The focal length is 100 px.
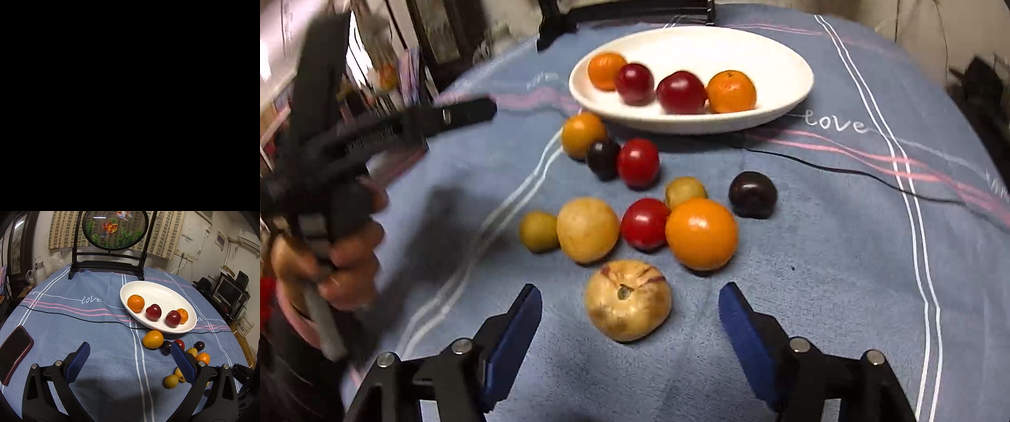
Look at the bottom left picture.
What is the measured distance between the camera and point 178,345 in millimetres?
96

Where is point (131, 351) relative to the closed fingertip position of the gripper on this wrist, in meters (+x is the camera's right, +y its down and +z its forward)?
(0.003, 0.038, 0.053)

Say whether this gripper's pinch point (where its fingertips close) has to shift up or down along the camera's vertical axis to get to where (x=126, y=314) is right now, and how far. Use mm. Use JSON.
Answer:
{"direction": "up", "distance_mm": 33}

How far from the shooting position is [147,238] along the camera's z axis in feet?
1.216

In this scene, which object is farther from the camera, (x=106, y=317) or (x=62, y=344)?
(x=106, y=317)

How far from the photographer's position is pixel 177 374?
0.143m

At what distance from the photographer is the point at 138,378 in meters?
0.142

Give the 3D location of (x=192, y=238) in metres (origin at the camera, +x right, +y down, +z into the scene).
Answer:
(0.810, -0.969, 0.817)

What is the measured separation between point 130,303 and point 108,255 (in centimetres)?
31.0

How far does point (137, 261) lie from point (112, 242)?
0.740 meters

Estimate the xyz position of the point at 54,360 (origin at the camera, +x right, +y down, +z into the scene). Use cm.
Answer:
(-13.5, 8.3, 12.5)

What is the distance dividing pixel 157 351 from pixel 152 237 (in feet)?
3.490

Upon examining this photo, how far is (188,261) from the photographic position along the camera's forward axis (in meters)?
1.035

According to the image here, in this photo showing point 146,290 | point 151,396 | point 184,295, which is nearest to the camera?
point 151,396

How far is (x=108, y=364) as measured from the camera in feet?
0.500

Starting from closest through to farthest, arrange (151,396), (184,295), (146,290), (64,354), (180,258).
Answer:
(151,396) < (64,354) < (146,290) < (184,295) < (180,258)

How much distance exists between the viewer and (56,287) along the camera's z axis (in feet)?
0.919

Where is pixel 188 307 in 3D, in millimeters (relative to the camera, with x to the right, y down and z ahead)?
(211, -21, 314)

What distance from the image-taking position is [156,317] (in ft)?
0.777

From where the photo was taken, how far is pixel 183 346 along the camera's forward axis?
0.184 metres

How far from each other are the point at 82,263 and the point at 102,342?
0.414 metres

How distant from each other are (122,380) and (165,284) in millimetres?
466

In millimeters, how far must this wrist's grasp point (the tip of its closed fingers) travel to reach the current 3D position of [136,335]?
88

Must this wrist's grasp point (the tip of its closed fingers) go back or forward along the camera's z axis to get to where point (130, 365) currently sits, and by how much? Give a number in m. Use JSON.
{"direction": "forward", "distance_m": 0.028}

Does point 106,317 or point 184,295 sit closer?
point 106,317

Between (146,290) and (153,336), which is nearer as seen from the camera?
(153,336)

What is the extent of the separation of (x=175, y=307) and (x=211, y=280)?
1403mm
